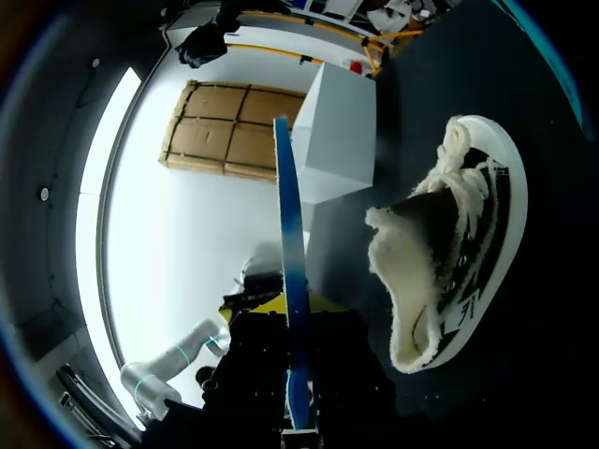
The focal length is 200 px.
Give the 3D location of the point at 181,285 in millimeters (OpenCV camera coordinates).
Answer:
(-992, 525, 1367)

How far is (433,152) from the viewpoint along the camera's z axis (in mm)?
214

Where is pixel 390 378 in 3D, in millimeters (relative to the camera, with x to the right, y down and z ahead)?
(127, 221, 194)

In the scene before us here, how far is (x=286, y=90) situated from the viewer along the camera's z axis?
1400mm

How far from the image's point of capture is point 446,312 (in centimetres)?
9.5

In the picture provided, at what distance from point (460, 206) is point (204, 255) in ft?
5.26

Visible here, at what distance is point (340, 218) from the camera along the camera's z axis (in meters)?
0.49

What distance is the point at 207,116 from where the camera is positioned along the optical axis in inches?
50.50

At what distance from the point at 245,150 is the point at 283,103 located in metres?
0.50

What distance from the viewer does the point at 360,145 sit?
1.187 feet

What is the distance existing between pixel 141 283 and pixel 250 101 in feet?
5.99

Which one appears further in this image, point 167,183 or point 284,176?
point 167,183

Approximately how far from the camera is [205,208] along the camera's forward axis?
1417 mm

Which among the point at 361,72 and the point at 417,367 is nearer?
the point at 417,367

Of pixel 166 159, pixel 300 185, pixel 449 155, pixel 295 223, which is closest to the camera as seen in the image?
pixel 295 223

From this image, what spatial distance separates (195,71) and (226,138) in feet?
3.35

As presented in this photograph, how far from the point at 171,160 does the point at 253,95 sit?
2.717 ft

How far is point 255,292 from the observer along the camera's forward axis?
29.7 cm

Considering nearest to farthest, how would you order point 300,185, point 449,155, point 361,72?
point 449,155 → point 300,185 → point 361,72

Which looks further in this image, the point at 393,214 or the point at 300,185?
the point at 300,185

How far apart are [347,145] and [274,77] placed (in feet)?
5.39

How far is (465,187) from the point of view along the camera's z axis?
9.6 cm

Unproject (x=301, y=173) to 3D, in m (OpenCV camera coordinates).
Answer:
(0.002, -0.094, 0.375)
